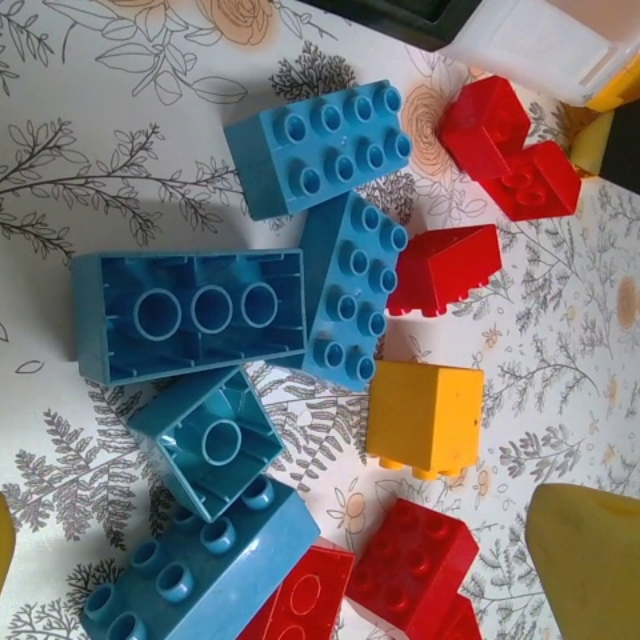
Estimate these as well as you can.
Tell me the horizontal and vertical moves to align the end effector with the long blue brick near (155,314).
2.9 cm left, then 1.5 cm up.
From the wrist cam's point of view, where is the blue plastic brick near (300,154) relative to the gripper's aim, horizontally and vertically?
1.1 cm right, then 4.8 cm up.
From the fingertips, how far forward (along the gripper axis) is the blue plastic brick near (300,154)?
9.8 cm.
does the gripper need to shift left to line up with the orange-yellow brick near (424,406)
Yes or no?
No.
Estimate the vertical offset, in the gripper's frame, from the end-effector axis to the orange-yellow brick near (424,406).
4.1 cm down.
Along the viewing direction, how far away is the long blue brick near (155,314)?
13.5 cm.
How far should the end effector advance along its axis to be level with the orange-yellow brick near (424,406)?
9.0 cm.
